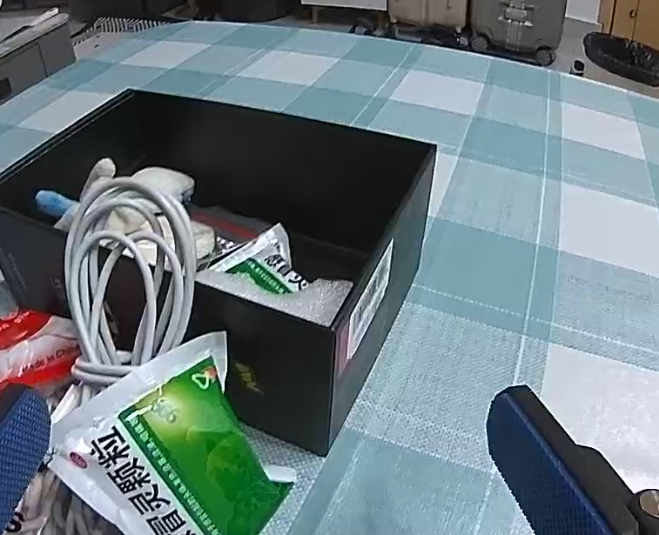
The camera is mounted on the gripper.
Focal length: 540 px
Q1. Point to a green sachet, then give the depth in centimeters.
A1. column 174, row 458, 14 cm

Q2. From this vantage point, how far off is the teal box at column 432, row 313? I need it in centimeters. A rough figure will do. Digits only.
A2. Not in frame.

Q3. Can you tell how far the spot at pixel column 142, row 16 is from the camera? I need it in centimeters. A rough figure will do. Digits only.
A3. 208

